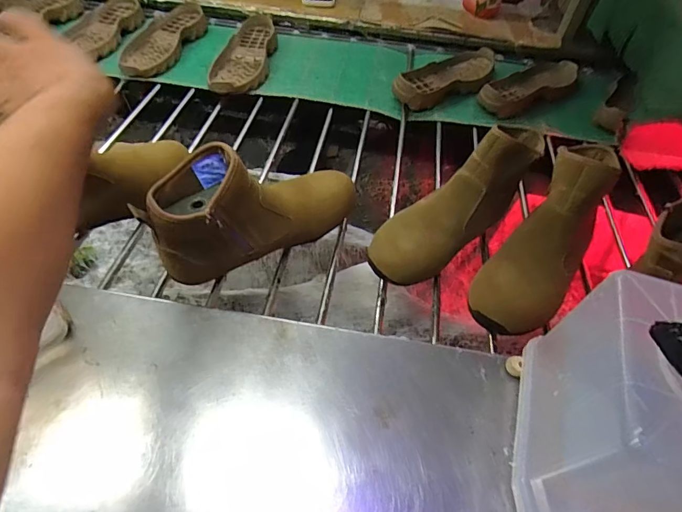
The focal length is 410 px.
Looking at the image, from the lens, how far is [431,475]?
37.8 centimetres

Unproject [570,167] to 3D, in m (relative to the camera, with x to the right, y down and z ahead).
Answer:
(0.266, -0.103, 0.480)

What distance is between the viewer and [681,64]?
581 millimetres

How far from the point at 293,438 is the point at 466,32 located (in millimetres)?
937

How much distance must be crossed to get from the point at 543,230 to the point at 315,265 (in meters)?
0.373

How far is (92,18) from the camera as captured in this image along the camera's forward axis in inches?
37.51

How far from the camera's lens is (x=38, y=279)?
9.04 inches

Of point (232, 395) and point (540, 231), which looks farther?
point (540, 231)

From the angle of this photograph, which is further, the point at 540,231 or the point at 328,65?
the point at 328,65

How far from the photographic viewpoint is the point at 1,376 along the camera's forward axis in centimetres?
19.3

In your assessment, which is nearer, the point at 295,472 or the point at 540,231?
the point at 295,472

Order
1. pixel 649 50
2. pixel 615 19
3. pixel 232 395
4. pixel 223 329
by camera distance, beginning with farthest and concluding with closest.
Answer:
pixel 615 19 → pixel 649 50 → pixel 223 329 → pixel 232 395

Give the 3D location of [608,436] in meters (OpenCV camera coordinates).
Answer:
(0.175, 0.118, 0.270)

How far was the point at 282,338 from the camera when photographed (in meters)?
0.455

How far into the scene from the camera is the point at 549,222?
0.493 m

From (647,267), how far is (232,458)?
0.490 meters

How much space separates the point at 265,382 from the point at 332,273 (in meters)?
0.181

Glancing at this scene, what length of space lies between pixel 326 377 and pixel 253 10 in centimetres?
92.6

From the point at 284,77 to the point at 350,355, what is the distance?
646 mm

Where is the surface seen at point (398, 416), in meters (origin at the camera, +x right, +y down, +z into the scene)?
(0.058, 0.159, 0.410)

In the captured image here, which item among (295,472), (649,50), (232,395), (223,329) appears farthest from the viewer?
(649,50)

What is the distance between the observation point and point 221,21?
101.3cm

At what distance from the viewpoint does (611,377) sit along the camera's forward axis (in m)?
0.289
